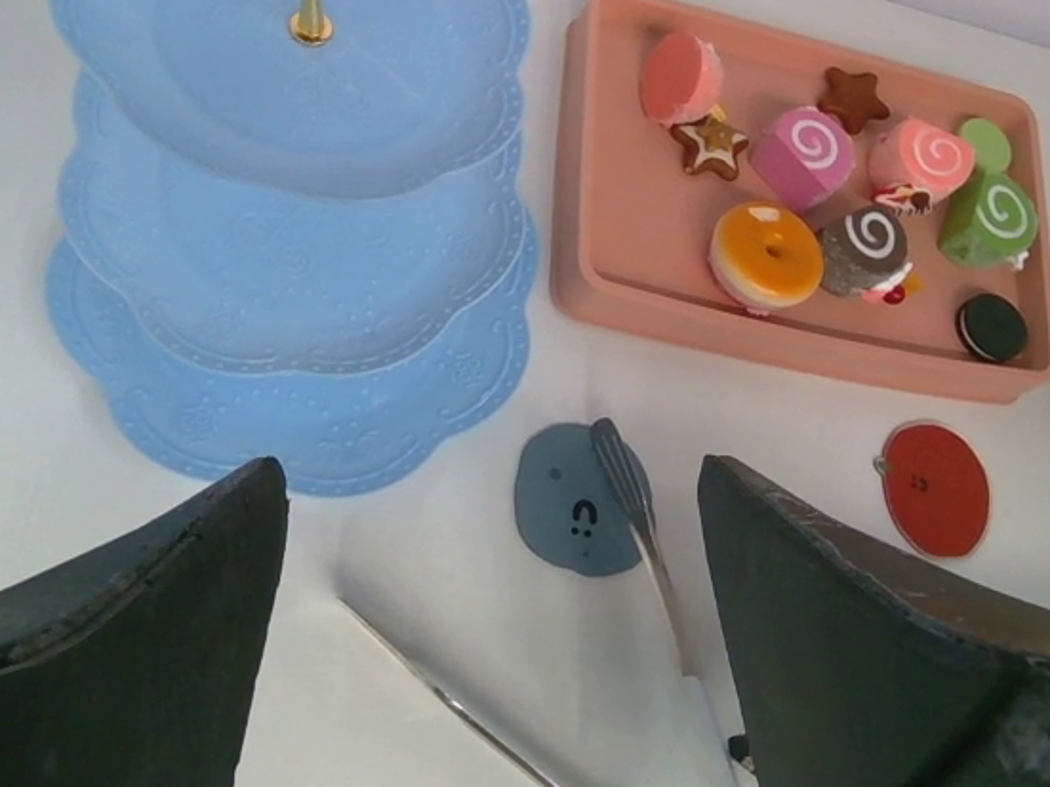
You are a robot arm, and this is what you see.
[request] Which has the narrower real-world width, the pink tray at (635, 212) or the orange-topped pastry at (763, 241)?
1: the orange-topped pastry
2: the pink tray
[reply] 1
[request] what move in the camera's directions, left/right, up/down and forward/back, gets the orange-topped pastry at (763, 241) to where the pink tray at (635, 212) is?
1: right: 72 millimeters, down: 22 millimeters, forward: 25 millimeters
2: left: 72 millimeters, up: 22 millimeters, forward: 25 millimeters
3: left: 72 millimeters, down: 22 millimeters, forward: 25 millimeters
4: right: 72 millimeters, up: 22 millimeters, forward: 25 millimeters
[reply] 2
